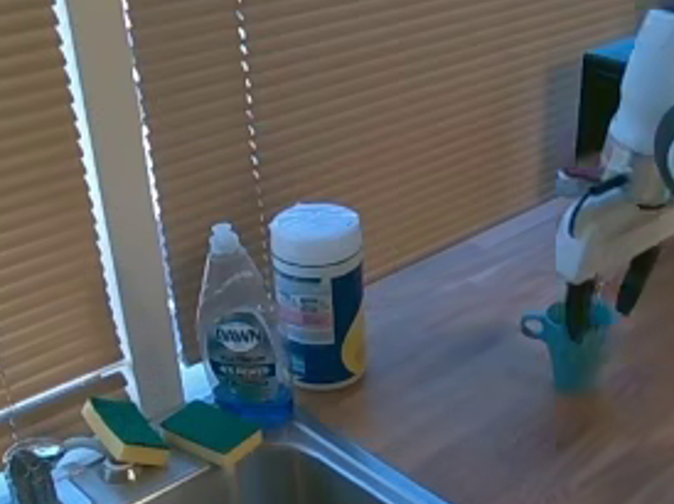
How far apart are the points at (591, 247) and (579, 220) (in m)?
0.030
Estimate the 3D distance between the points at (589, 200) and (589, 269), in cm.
7.0
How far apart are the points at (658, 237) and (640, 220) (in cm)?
5.0
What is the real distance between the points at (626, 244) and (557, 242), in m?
0.079
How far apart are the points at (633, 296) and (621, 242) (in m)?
0.128
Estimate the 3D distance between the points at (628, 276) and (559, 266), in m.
0.156
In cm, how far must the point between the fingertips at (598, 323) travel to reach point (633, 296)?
4.8
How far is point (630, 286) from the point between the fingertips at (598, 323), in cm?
5.3
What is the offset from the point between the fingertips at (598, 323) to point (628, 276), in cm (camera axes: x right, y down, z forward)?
3.2, -5.0, 0.1
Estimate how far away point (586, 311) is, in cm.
99.5
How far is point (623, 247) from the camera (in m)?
0.959
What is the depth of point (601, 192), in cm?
90.0
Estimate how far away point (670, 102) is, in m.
0.857
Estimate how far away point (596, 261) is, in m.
0.936
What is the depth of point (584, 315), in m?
0.997
